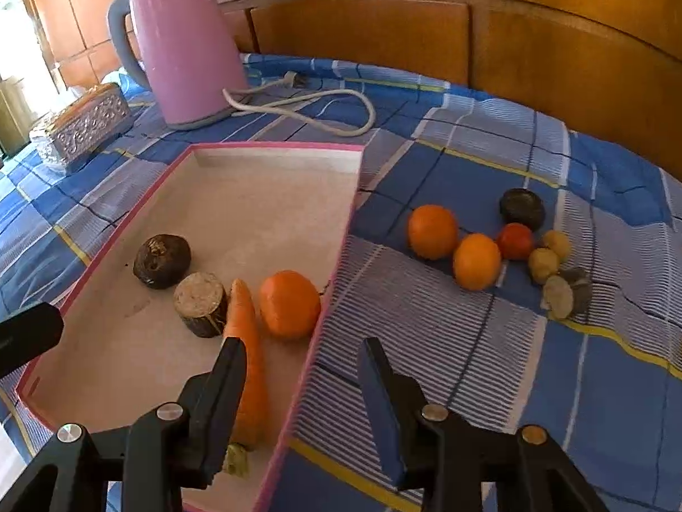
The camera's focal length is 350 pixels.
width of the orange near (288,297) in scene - 4 centimeters
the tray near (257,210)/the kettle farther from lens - the kettle
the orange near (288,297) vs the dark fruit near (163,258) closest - the orange
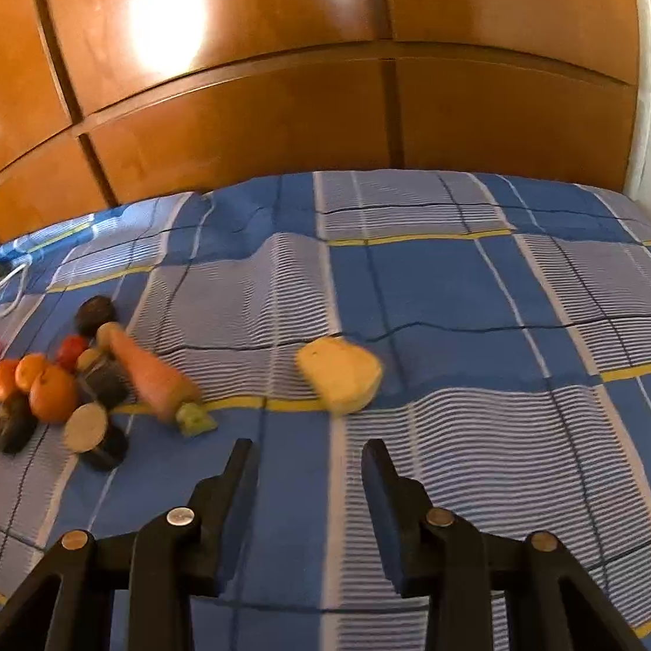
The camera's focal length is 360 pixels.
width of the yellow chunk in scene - 4 centimeters
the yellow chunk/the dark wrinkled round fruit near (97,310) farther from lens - the dark wrinkled round fruit
